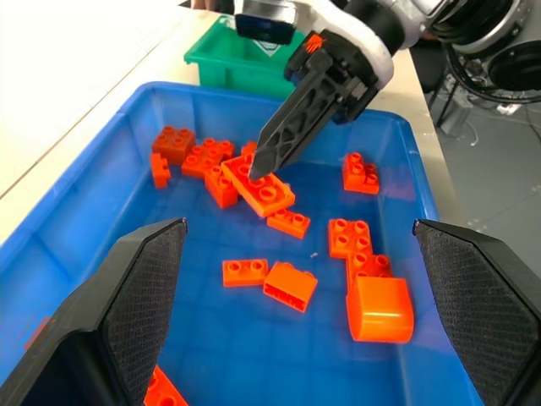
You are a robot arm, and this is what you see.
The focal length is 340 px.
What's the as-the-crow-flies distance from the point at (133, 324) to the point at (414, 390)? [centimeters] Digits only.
17.3

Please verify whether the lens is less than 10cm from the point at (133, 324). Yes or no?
yes

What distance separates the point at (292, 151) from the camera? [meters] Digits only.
0.234

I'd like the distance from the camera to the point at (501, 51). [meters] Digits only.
0.258

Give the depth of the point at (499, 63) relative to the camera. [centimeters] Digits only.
26.3

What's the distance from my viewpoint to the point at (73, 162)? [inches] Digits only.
8.5

